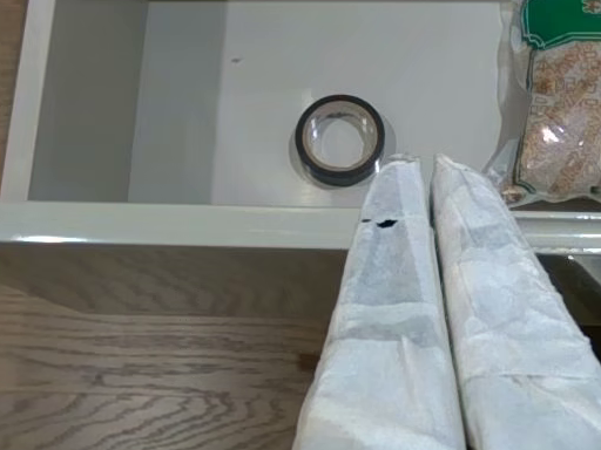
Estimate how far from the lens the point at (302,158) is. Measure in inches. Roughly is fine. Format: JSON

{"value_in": 21}

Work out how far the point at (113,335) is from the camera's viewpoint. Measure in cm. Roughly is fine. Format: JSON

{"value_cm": 93}

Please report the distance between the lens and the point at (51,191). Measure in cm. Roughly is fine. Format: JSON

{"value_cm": 43}

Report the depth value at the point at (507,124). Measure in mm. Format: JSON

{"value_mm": 545}

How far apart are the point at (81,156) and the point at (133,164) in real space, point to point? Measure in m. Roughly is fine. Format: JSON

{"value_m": 0.09}

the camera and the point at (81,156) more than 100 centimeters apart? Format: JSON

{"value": false}

